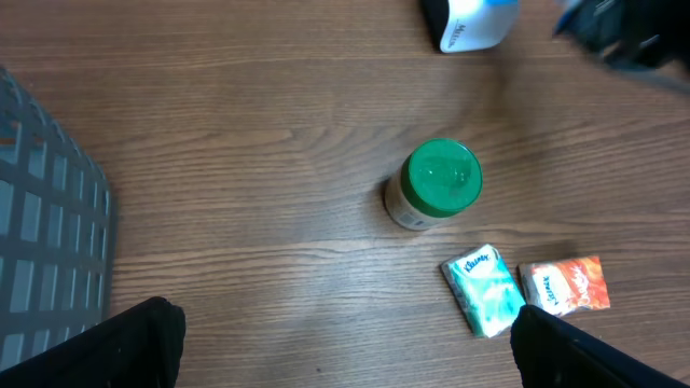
Tell me if the teal packet near (485, 289) would slide into a 2.7 centimetres opening without touching the sides.
=> No.
